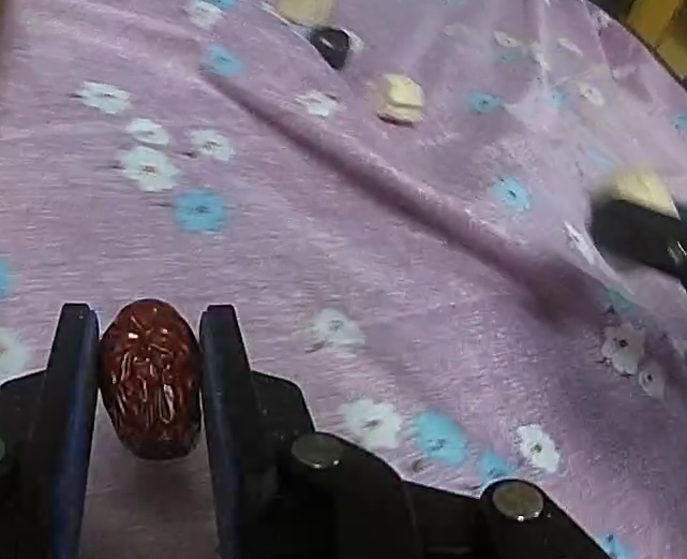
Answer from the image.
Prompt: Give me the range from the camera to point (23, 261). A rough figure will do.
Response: 8 in.

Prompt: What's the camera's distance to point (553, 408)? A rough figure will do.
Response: 10 in.

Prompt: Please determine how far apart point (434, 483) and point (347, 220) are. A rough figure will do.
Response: 5 in.

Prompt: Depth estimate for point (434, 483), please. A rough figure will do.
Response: 8 in.

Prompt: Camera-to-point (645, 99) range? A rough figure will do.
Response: 19 in.

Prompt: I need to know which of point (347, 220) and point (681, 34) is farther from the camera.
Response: Point (681, 34).

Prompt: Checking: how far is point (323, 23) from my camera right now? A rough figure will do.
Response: 15 in.

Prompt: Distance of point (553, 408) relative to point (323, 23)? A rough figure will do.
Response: 10 in.

